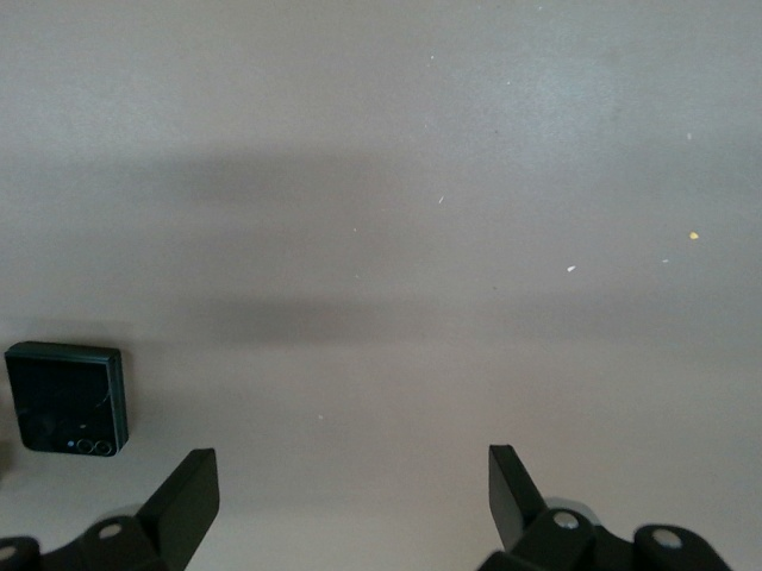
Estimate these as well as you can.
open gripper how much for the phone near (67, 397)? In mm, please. 75 millimeters
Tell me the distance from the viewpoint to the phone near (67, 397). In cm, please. 32.5 centimeters
